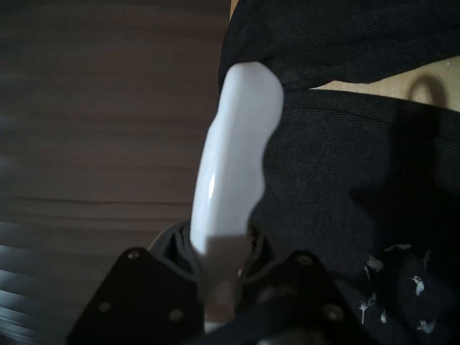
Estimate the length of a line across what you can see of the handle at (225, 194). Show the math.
Real span ≈ 2.6 cm
Edge pixels: (195, 188), (257, 202)
Span in pixels = √((257 - 195)² + (202 - 188)²) = 64 px
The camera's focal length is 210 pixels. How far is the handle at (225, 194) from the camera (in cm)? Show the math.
Distance from the camera = focal length · real span / span in pixels = 210 · 2.6 / 64 = 8.5 cm
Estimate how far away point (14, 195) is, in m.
0.966
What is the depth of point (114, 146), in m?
1.057
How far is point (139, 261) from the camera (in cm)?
7.3
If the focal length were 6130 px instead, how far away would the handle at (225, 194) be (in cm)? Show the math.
Distance from the camera = focal length · real span / span in pixels = 6130 · 2.6 / 64 = 249.0 cm
